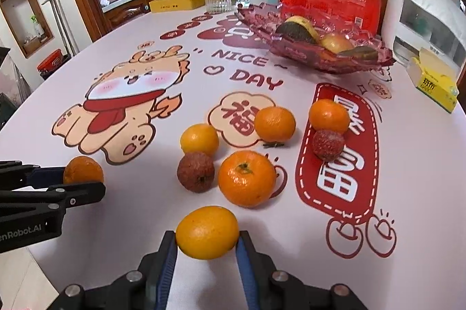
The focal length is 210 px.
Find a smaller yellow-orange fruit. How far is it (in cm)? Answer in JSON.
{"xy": [207, 232], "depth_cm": 10.3}
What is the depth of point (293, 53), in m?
0.219
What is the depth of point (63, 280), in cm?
15.1
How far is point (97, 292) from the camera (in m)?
0.067
